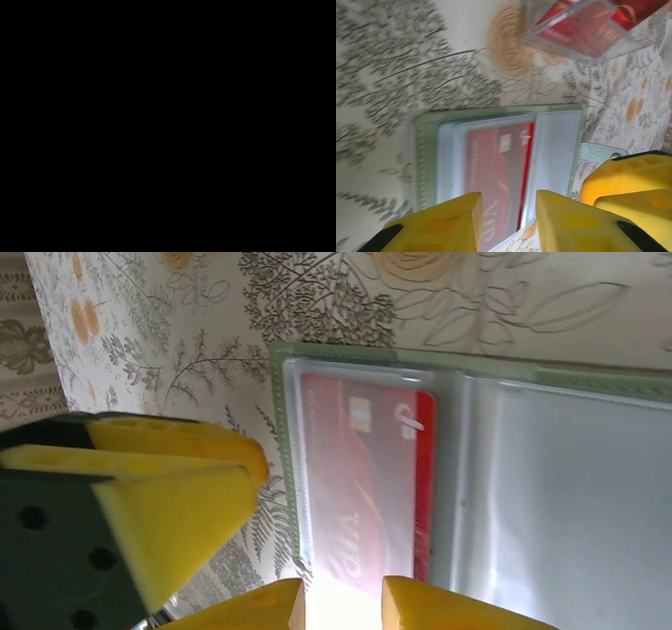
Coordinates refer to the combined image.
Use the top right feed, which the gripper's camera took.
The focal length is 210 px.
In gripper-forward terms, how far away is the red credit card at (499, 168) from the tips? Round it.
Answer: Close to 0.03 m.
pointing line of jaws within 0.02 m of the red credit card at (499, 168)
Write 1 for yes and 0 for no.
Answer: 1
